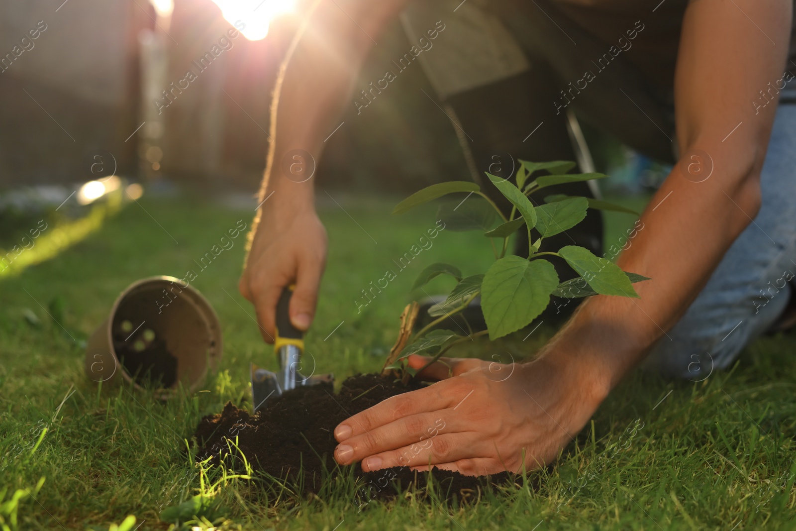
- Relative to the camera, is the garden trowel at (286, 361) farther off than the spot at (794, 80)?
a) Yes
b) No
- b)
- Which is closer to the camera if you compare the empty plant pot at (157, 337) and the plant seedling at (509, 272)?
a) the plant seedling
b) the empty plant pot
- a)
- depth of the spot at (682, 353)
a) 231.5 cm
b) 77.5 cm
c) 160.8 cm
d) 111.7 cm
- b)
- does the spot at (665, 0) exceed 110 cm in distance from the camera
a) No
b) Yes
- a)
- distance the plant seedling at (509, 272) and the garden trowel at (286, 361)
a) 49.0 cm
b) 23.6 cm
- b)
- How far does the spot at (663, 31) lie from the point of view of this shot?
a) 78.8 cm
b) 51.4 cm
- a)
